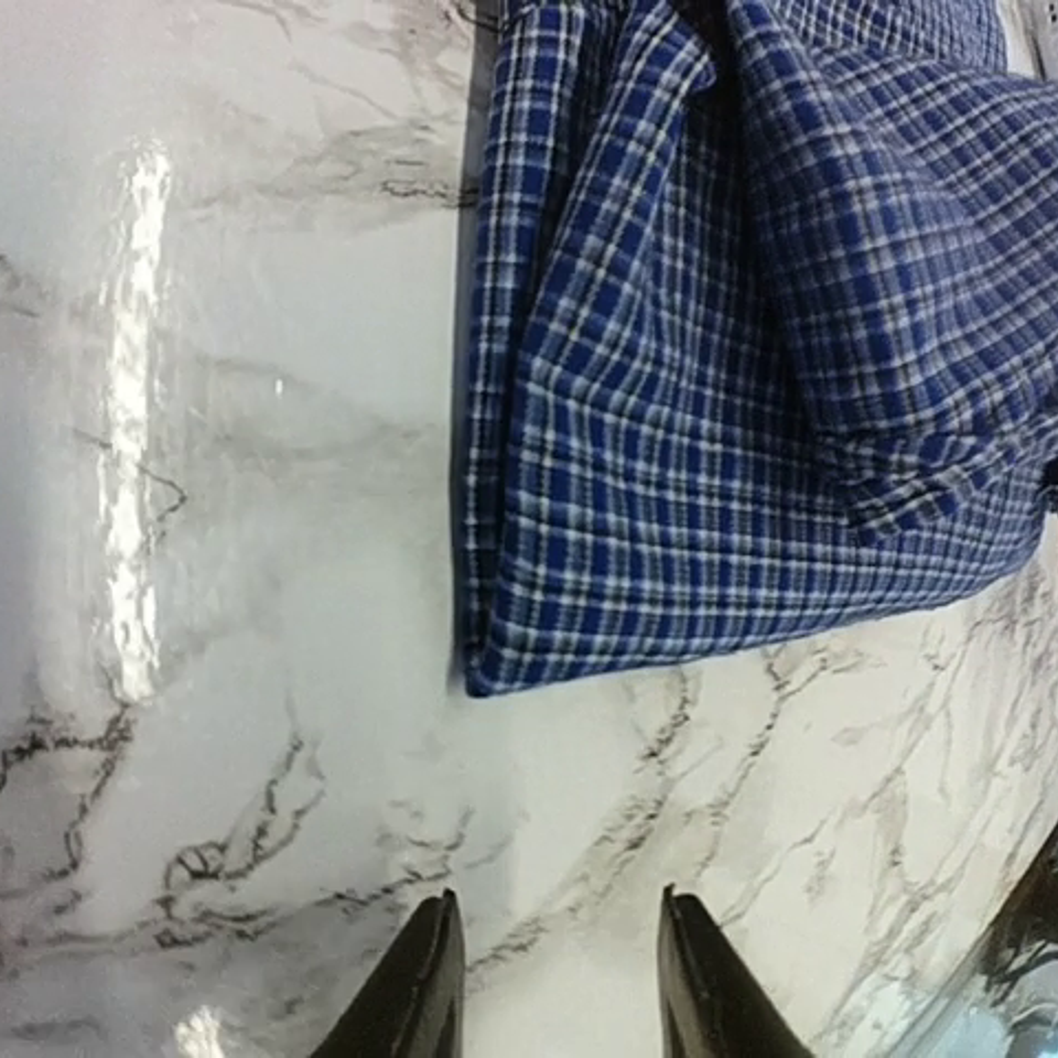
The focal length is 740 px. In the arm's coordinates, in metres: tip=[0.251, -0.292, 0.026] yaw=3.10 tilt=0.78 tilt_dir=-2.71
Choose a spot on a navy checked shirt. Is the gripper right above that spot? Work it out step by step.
Navy checked shirt: at (840, 298)
Where the gripper would land: (461, 865)
Offset right in the image: about 0.043 m
Offset up in the image: about 0.087 m
Image right, in the arm's axes = (cos(yaw), sin(yaw)) = (cos(3.10), sin(3.10)) = (-0.999, 0.042)
Image up, in the arm's axes = (-sin(yaw), cos(yaw)) = (-0.042, -0.999)
Move = offset right * image right + offset up * image up = 0.043 * (-0.999, 0.042) + 0.087 * (-0.042, -0.999) = (-0.047, -0.085) m
Goal = tip + move = (0.251, -0.292) + (-0.047, -0.085) = (0.204, -0.377) m
Length of the move = sqrt((-0.047)^2 + (-0.085)^2) = 0.097 m
Lined up (within 0.02 m)? 0.097 >= 0.02, so no
